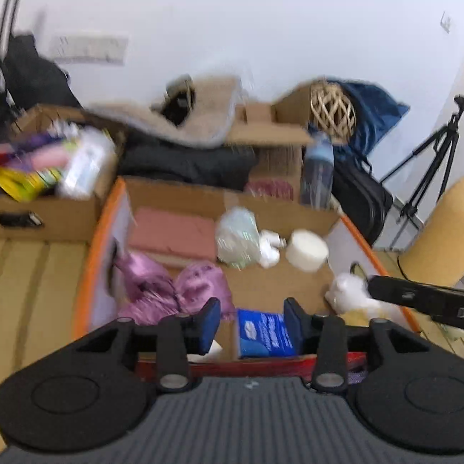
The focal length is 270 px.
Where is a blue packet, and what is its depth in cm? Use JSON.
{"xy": [264, 333], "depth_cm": 23.9}
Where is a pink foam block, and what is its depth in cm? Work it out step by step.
Pixel: (174, 232)
Endpoints: (132, 227), (215, 241)
Size in pixels = sqrt((215 - 132)^2 + (241 - 227)^2) = 84 px
Actual size: about 9.8 cm
Distance = focal length * actual size / size in pixels = 270 * 9.8 / 84 = 31.5 cm
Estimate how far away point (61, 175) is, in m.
0.24
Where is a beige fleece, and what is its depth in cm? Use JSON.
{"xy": [196, 107], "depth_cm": 47.5}
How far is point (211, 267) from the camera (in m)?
0.26
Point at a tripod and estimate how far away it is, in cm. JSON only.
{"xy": [445, 144], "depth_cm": 76.9}
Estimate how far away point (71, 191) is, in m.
0.23
